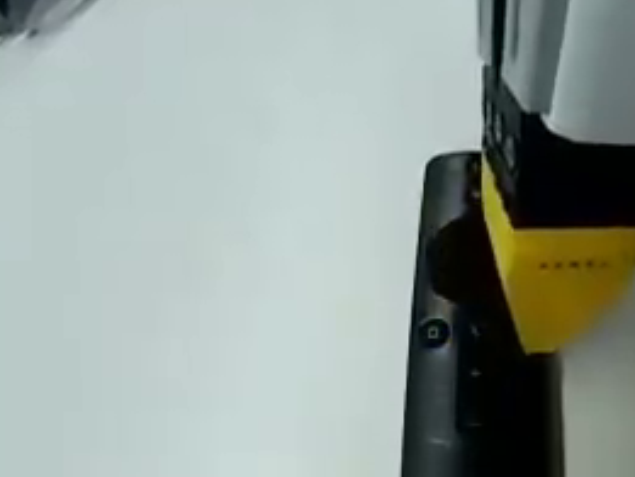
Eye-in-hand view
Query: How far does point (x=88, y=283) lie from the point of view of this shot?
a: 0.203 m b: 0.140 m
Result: a
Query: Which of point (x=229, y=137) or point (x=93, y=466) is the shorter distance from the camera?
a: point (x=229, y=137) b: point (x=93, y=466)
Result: b
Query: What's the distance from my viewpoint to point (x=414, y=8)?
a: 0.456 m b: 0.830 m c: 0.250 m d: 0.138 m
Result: c
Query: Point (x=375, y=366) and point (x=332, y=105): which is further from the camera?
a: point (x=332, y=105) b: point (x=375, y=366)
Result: a
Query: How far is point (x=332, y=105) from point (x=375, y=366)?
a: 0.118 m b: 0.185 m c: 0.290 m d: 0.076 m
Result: a
